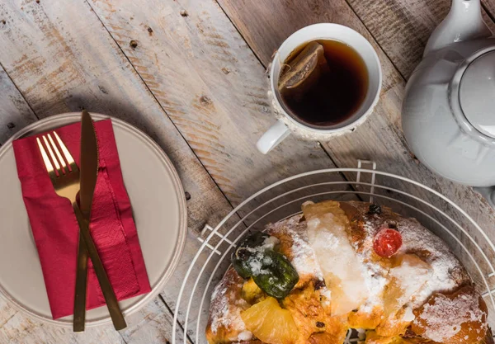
Question: Estimate the green candied fruit at (x=264, y=266)'s real width, not how big it looks in the image. Round it. Write numbers in words.
Answer: Three centimetres

Question: how far away is the gold fork at (x=69, y=190) from the white teacup at (x=299, y=125)
Round it. Write numbers in words.
Answer: Twenty-two centimetres

Question: open gripper how much for the white teacup? Round it. Write numbers in words.
Answer: Ten centimetres

Question: Does the red cloth napkin measure less than 20 centimetres from side to side? True or false?
Answer: True

Question: open gripper how much for the red candied cherry? Round it. Write numbers in words.
Answer: Two centimetres

Question: What's the depth to the gold knife? Round it. Write numbers in words.
Answer: Sixty-five centimetres

Question: length the red cloth napkin please
Round it. Write numbers in words.
Answer: Seventeen centimetres

Question: So which is larger, the green candied fruit at (x=264, y=266) or else the gold knife?
Answer: The gold knife

